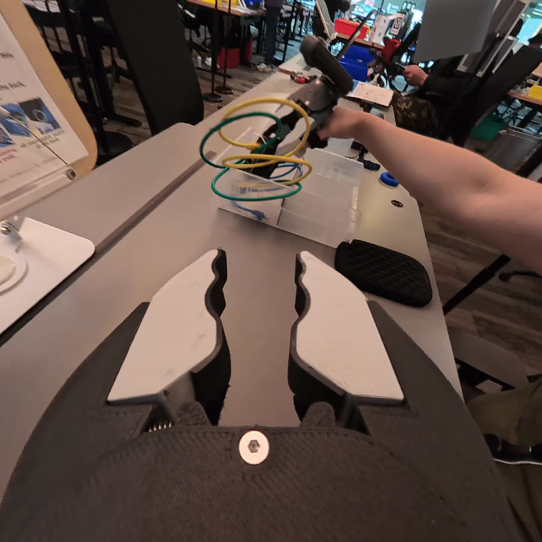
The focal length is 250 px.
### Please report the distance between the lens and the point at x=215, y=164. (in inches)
18.8 inches.

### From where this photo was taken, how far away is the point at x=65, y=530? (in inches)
1.5 inches.

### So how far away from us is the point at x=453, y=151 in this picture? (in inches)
16.2 inches.

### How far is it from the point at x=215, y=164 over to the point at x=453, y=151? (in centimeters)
39.7 centimeters.

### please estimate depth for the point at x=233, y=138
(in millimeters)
829 millimeters.

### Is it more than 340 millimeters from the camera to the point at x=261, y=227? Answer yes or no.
Yes.

